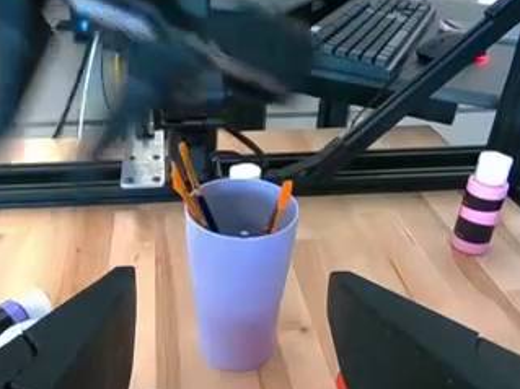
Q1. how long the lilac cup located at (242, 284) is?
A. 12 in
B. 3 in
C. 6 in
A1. C

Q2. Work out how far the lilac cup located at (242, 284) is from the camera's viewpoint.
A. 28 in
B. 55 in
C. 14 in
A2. C

